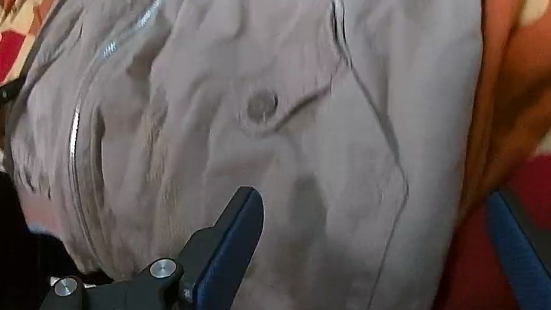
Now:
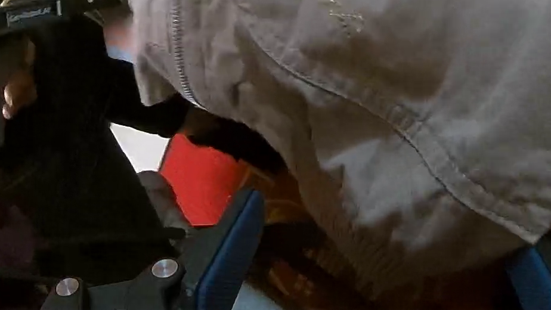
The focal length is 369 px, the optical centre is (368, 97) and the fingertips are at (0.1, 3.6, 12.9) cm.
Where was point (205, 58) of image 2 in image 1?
[109, 249]
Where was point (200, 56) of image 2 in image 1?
[106, 248]
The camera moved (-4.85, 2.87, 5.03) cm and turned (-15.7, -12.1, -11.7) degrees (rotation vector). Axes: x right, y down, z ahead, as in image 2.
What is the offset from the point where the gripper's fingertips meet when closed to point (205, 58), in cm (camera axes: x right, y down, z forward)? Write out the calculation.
Same point in image 1: (109, 249)
Lens distortion: too large to triangulate
Estimated depth ~ 15.5 cm
Right of the camera ~ -7.4 cm
Down from the camera ~ -1.8 cm
From the fingertips = (right, down, depth) - fingertips = (-7.4, -1.8, 15.5) - (0.1, 3.6, 12.9) = (-7.5, -5.4, 2.6) cm
Between the fingers? no
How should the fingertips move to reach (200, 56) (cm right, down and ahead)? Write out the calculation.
Same point in image 1: (106, 248)
Lens distortion: too large to triangulate
Estimated depth ~ 15.6 cm
Right of the camera ~ -7.7 cm
Down from the camera ~ -1.9 cm
From the fingertips = (right, down, depth) - fingertips = (-7.7, -1.9, 15.6) - (0.1, 3.6, 12.9) = (-7.8, -5.5, 2.7) cm
Between the fingers? no
